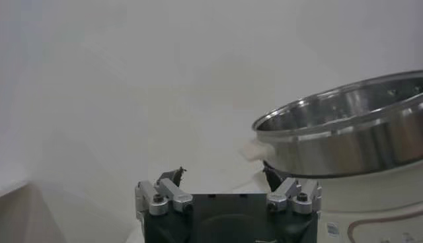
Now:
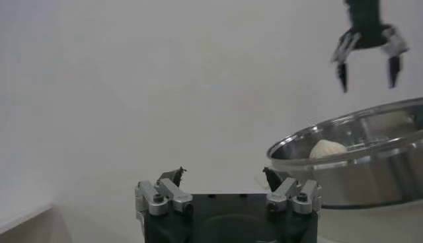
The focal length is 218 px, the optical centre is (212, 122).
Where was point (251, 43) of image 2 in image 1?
[239, 12]
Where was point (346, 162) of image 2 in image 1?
[329, 133]
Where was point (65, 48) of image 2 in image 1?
[32, 10]
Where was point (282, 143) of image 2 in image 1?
[268, 117]
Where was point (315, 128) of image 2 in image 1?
[301, 102]
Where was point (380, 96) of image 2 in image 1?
[364, 73]
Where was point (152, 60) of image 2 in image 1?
[133, 28]
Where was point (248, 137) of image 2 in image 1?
[234, 111]
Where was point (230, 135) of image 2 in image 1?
[215, 109]
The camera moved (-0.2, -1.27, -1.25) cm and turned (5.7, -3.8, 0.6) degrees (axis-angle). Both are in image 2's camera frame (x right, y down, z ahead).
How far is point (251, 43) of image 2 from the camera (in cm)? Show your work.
Same point in image 1: (239, 12)
Lens distortion: small
With the camera's turn undone = (239, 12) rotated by (-5.7, 3.8, -0.6) degrees = (251, 37)
Disparity in y = 37 − 43 = -6 px, too small to triangulate
Depth ≈ 63.0 cm
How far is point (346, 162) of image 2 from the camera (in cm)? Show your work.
Same point in image 1: (329, 133)
Lens distortion: small
With the camera's turn undone = (329, 133) rotated by (-5.7, 3.8, -0.6) degrees = (350, 154)
Disparity in y = 154 − 162 = -8 px, too small to triangulate
Depth ≈ 26.1 cm
